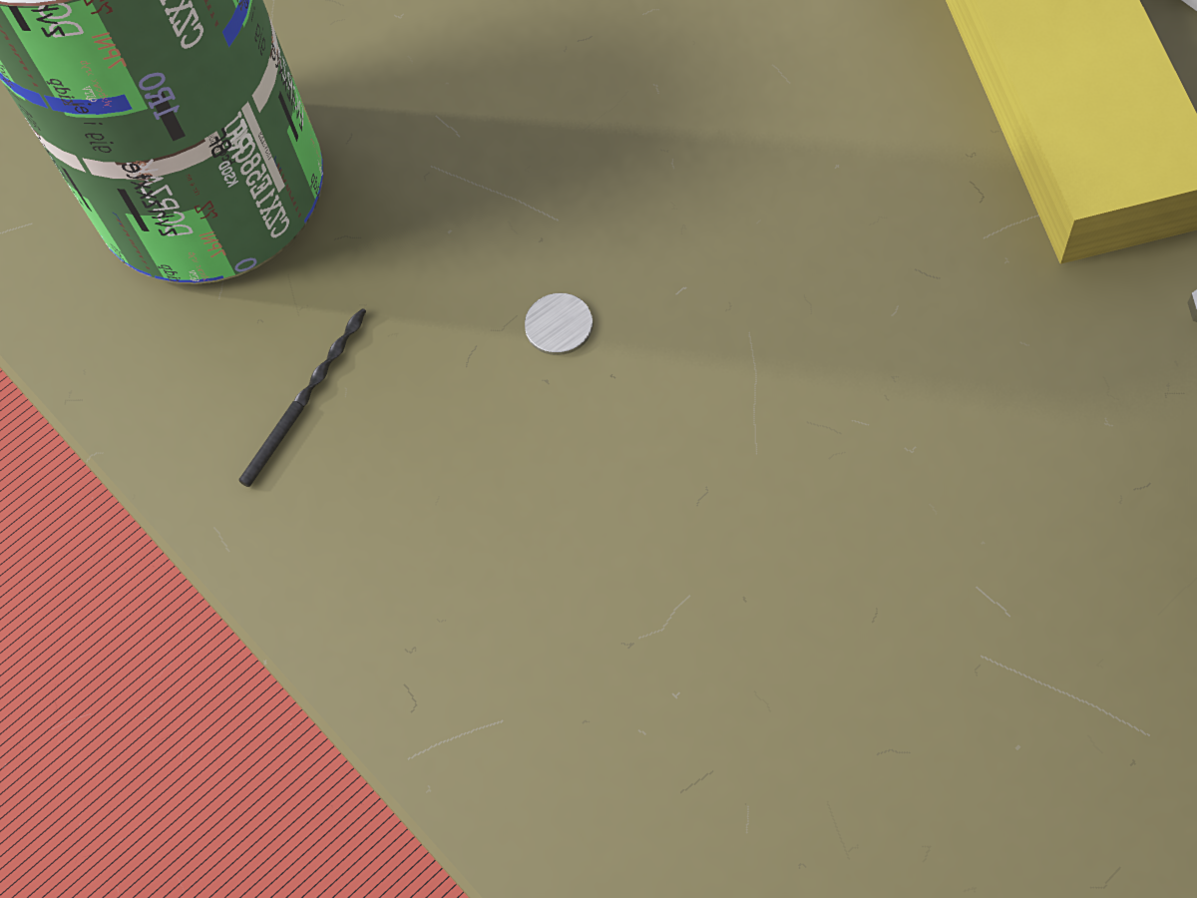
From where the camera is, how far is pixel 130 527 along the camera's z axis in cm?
146.3

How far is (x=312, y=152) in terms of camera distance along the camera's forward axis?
452 millimetres

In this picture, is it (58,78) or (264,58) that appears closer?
(58,78)

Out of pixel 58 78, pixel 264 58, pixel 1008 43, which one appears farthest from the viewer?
pixel 1008 43

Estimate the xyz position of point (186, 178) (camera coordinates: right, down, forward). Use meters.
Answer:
(-0.103, -0.067, 0.410)

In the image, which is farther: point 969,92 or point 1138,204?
point 969,92

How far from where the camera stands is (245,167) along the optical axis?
41.9 centimetres

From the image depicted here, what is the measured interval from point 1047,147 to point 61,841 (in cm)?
114.3

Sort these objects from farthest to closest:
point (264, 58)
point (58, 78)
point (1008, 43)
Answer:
point (1008, 43)
point (264, 58)
point (58, 78)

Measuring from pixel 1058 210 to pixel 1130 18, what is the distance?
0.061 meters

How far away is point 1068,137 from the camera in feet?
1.407

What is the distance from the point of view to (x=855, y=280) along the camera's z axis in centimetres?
44.0

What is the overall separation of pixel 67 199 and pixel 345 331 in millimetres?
98

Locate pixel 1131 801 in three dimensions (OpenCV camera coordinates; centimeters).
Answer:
(12.1, 8.0, 37.4)

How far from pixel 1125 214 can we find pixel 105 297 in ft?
0.901

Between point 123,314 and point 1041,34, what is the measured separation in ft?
0.859

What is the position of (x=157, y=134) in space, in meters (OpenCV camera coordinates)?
(-0.105, -0.075, 0.393)

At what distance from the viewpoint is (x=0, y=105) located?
19.27 inches

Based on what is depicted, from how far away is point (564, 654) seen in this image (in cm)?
40.1

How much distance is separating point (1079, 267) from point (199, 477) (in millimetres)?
238

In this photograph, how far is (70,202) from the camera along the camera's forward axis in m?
0.472

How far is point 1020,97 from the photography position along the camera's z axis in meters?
0.436
